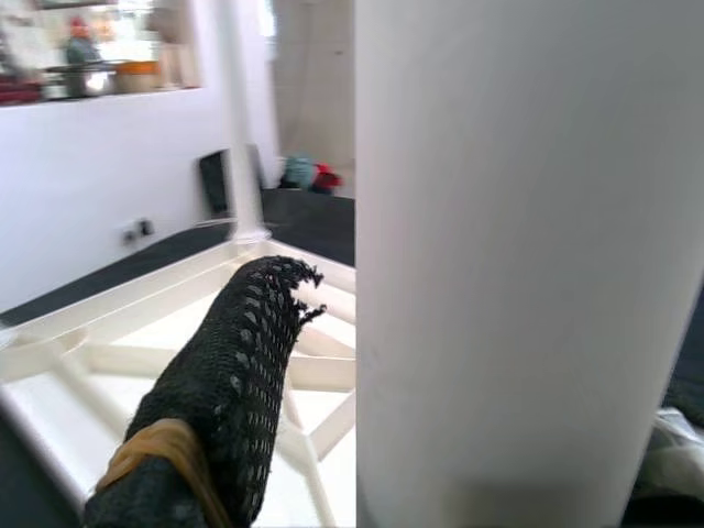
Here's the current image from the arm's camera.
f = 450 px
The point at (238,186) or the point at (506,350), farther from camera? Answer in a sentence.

Between the point at (238,186) and the point at (506,350), the greater distance from the camera belongs to the point at (238,186).

